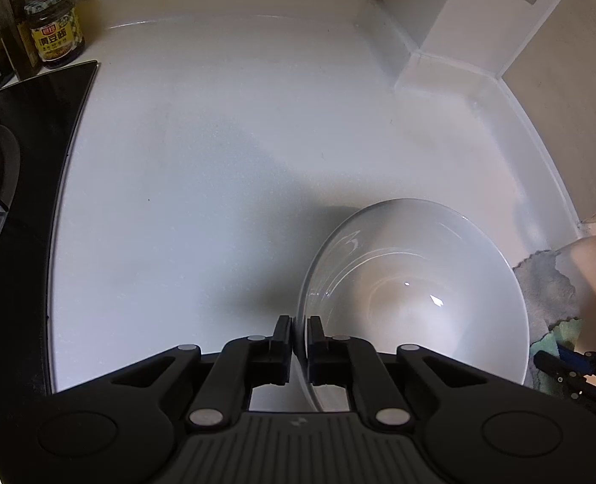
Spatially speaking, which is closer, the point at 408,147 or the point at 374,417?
the point at 374,417

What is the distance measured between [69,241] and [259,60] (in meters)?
0.255

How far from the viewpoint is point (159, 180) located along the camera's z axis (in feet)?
0.580

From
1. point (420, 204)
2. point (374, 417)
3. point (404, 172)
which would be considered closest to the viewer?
point (374, 417)

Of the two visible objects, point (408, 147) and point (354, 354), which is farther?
point (408, 147)

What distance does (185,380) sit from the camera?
70 mm

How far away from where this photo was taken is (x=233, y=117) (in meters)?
0.207

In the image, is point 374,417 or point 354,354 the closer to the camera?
point 374,417

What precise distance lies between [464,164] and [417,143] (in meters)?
0.067

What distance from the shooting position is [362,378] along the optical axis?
7.0 centimetres

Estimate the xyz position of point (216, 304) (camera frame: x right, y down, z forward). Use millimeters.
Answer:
(-51, 39, 158)

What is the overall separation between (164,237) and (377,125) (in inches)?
8.39

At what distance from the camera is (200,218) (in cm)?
17.4

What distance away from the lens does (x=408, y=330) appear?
0.180m

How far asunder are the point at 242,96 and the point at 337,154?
0.345ft

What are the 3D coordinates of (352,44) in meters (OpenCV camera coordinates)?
(0.077, -0.282, 0.297)

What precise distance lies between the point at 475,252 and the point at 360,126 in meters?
0.150

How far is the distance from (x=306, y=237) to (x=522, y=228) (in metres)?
0.273

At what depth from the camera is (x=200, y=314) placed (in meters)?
0.154

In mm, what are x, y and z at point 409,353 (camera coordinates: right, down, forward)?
(40, 39, 83)

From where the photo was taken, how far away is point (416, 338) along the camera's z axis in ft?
0.585

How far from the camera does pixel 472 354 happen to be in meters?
0.164

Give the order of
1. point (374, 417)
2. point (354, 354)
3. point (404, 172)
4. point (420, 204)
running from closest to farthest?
point (374, 417) < point (354, 354) < point (420, 204) < point (404, 172)
